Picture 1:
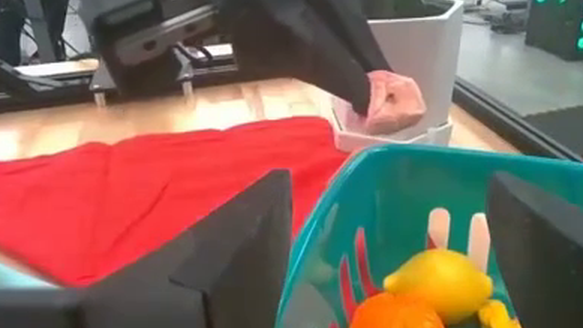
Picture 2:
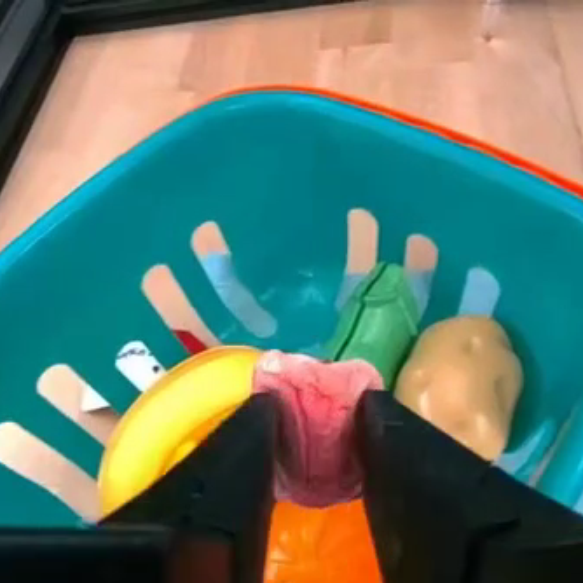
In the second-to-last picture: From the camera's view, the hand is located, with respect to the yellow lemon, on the left.
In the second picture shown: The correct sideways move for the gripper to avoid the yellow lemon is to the right.
